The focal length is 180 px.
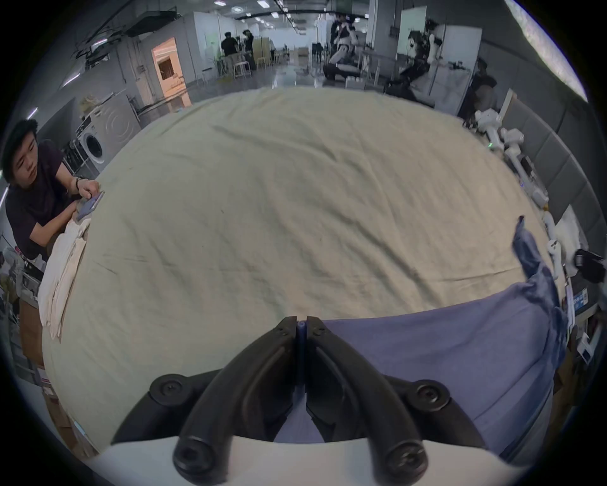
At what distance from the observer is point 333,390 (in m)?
0.061

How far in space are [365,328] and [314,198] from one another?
0.157m

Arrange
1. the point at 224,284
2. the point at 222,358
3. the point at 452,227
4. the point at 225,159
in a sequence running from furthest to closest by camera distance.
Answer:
the point at 225,159 > the point at 452,227 > the point at 224,284 > the point at 222,358

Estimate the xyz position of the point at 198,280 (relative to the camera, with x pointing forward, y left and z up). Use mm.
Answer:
(166, 112, -39)

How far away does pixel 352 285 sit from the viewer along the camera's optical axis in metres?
0.165

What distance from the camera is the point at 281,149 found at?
0.275 m

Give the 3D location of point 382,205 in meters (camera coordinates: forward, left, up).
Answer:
(0.213, -0.101, 0.049)

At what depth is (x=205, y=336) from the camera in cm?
13.9

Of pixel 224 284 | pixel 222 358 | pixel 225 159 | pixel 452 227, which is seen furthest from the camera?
pixel 225 159

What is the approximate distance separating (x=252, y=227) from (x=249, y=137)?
22.5 centimetres

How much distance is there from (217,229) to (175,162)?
0.231 meters

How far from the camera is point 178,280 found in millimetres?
165

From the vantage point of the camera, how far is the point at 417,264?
17.4 cm

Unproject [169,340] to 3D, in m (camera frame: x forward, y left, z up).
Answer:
(0.132, 0.138, -0.099)

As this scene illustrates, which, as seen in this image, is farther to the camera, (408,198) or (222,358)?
(408,198)

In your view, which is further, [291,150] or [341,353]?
[291,150]

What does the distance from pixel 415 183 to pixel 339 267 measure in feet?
0.652

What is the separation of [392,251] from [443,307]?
3.45 inches

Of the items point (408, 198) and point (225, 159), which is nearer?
point (408, 198)

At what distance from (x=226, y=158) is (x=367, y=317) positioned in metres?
0.310

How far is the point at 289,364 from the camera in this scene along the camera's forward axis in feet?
0.264

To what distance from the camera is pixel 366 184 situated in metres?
0.231

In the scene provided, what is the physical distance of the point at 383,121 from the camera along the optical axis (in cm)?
36.3
